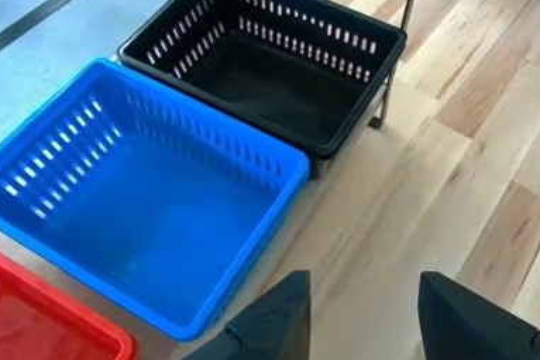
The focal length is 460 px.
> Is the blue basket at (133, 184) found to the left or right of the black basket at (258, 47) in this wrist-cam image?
left
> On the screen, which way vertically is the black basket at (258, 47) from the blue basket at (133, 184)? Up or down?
up
